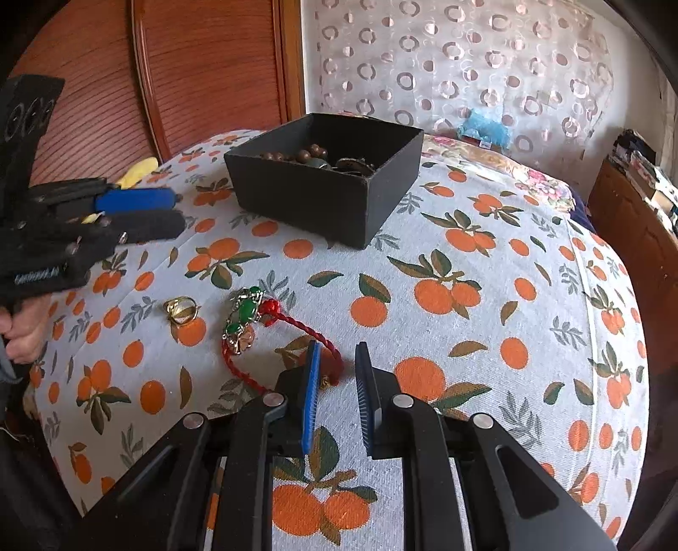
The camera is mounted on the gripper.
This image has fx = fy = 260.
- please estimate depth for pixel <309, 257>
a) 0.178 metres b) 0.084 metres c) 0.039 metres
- a
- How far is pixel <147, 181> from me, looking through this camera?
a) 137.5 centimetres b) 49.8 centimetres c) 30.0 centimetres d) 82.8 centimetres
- c
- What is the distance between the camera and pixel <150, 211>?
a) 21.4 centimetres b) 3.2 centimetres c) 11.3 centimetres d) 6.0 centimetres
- c
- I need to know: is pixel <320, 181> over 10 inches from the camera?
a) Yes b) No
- b
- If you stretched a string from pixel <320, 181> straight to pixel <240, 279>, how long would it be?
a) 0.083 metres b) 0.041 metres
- a
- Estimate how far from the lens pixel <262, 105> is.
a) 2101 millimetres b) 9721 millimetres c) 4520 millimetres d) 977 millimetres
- d
